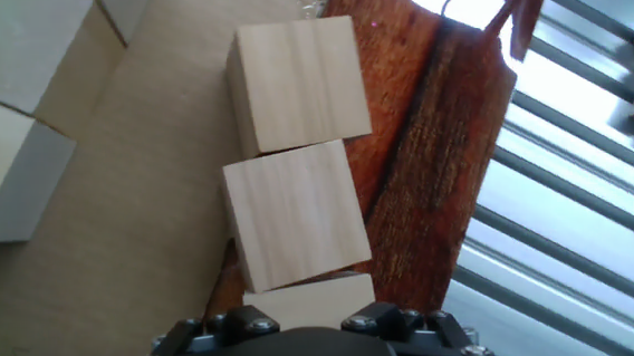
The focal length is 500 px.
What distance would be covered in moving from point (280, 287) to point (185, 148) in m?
0.10

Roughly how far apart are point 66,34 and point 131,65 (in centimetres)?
6.4

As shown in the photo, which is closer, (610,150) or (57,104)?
(57,104)

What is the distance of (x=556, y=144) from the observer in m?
0.33

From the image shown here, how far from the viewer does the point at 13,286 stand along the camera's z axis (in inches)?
10.49

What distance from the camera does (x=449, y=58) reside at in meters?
0.32

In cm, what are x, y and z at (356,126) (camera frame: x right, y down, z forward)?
(1.9, -2.5, 24.6)

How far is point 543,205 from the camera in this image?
321mm

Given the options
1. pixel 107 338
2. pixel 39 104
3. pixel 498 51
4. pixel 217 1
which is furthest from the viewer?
pixel 498 51

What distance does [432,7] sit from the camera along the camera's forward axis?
0.32m

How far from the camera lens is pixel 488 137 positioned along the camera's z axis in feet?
1.05

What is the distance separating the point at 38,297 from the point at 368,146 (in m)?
0.20

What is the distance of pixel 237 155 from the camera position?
0.956 feet

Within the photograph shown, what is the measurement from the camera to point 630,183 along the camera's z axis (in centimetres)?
33.1

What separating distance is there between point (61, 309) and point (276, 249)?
0.13 meters

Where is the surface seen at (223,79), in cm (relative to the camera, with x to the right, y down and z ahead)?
(-5.5, -5.8, 29.5)

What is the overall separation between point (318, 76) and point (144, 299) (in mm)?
152

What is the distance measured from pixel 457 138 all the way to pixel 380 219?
72mm

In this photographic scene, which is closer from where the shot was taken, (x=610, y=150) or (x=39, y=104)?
(x=39, y=104)

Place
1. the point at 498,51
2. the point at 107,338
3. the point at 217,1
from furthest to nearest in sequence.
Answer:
1. the point at 498,51
2. the point at 217,1
3. the point at 107,338

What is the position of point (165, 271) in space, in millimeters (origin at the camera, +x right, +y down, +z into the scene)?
(-83, 52, 279)

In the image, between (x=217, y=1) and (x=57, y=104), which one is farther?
(x=217, y=1)

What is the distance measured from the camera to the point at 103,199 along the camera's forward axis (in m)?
0.28
